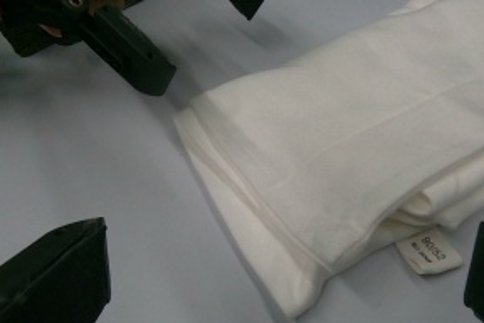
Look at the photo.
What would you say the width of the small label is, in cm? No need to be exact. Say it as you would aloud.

two centimetres

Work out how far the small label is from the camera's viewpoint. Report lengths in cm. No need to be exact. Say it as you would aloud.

sixteen centimetres

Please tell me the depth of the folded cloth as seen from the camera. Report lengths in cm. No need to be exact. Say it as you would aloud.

seventeen centimetres

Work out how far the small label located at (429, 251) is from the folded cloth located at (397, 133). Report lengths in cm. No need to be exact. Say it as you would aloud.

six centimetres

